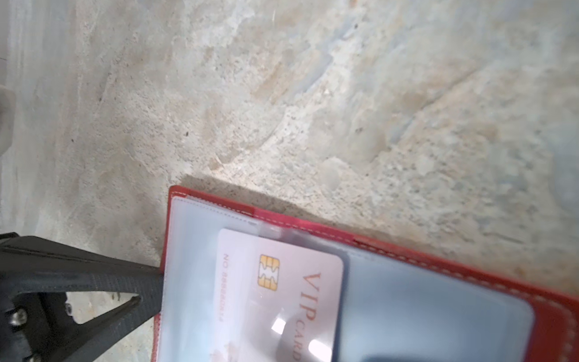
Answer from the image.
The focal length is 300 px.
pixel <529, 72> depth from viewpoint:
3.1 inches
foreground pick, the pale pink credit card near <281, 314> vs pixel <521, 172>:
pixel <521, 172>
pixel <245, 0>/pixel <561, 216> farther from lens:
pixel <245, 0>
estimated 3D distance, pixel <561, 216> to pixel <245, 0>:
5.3 inches
